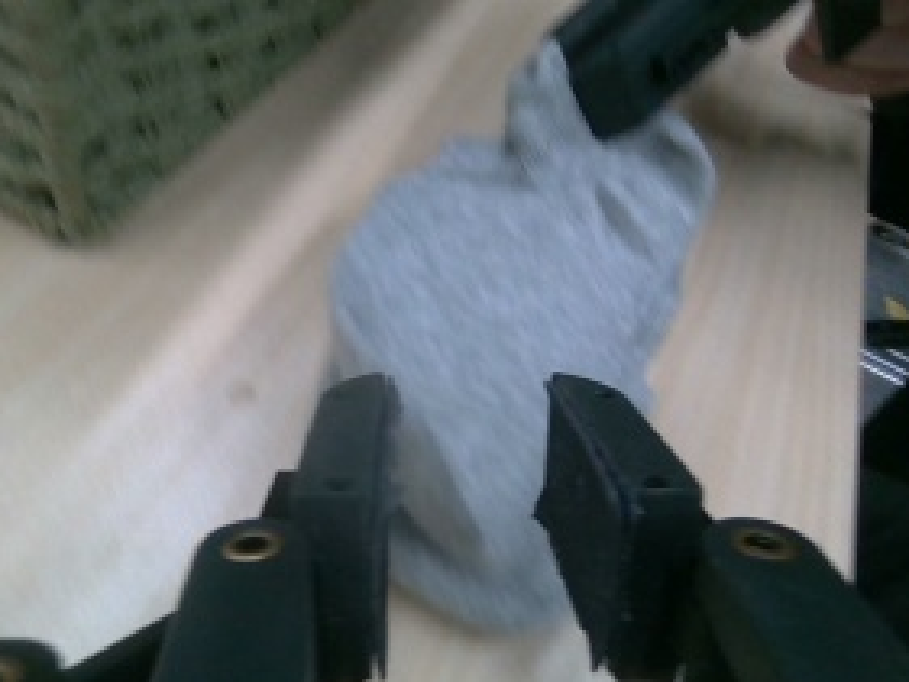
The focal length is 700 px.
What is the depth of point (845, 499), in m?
0.185
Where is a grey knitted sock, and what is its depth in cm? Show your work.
Position in the image: (509, 269)
Endpoints: (339, 267), (649, 388)
Span in the image = sqrt((649 - 339)^2 + (388 - 267)^2) = 333 px
Actual span ≈ 7.5 cm
Depth = focal length * actual span / span in the image = 700 * 7.5 / 333 = 15.8 cm
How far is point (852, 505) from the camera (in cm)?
18.5
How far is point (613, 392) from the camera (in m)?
0.099
